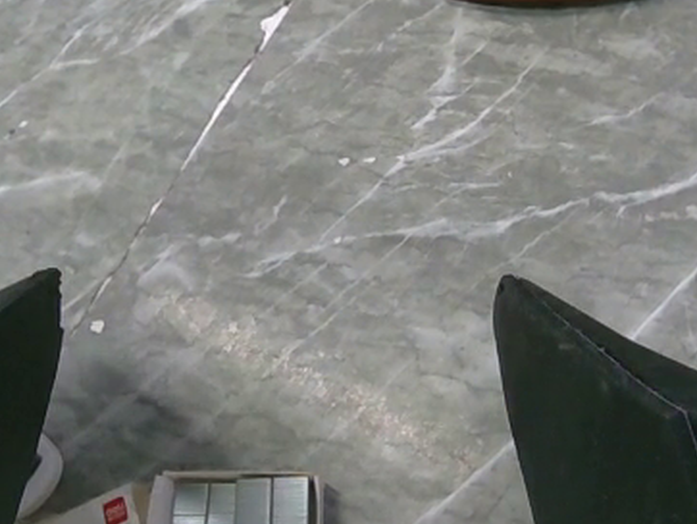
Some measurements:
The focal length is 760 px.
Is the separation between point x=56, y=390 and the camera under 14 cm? No
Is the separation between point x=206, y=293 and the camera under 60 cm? Yes
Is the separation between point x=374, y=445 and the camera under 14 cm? No
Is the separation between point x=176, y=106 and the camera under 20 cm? No
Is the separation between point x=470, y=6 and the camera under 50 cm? Yes
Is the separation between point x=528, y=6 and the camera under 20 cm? No
